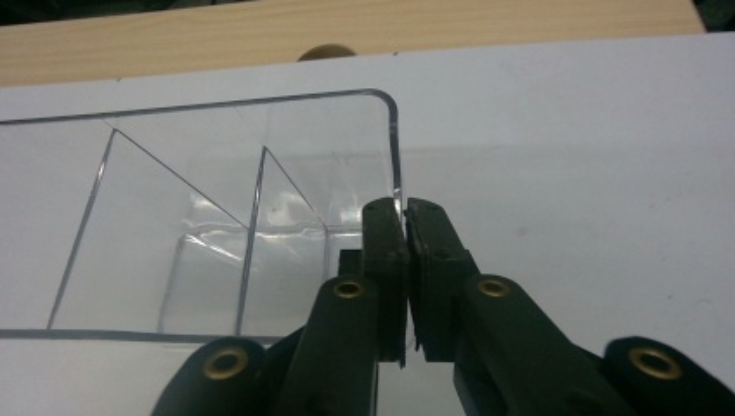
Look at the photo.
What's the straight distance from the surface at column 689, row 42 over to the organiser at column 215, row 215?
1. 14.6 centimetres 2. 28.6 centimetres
2
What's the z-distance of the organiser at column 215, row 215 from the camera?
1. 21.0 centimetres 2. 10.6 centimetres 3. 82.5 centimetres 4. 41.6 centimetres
1
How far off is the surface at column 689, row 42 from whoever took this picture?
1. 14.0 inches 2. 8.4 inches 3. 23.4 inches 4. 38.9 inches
2
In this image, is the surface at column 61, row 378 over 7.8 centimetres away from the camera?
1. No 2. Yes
2
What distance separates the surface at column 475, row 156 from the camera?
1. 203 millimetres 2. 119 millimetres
1
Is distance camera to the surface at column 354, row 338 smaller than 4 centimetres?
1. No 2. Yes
1
